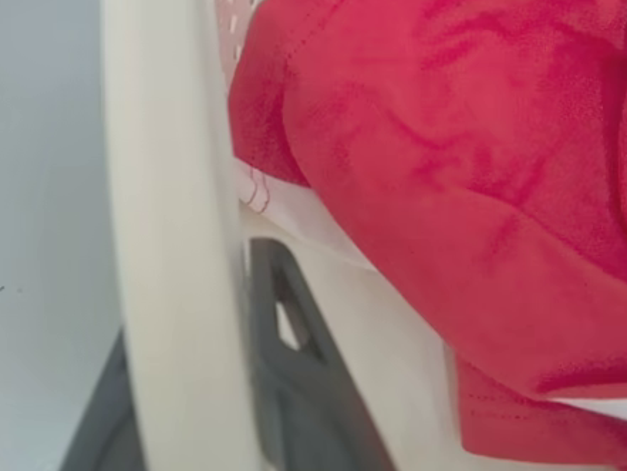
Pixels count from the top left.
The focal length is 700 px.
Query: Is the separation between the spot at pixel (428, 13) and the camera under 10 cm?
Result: no
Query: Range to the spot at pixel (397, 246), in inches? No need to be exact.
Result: ~8 in
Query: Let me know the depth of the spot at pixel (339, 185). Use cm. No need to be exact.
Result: ~19 cm
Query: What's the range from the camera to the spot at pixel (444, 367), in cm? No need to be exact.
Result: ~21 cm
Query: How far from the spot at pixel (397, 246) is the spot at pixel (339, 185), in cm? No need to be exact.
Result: ~2 cm
